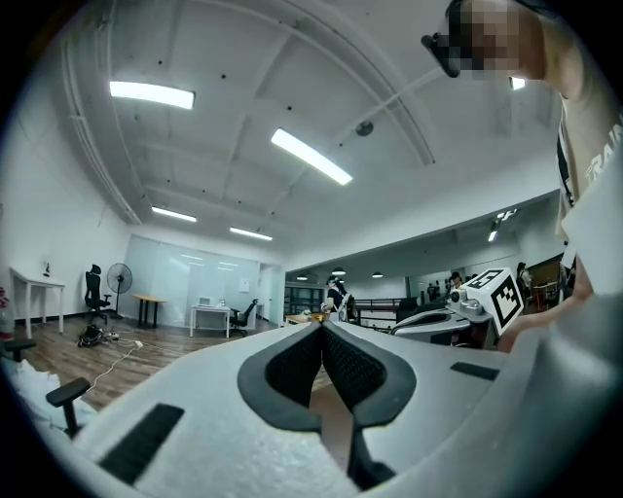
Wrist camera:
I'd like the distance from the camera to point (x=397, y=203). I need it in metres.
2.55
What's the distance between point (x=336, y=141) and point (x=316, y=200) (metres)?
1.85
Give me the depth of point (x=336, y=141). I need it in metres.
2.10
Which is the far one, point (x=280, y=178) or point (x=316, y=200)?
point (x=316, y=200)
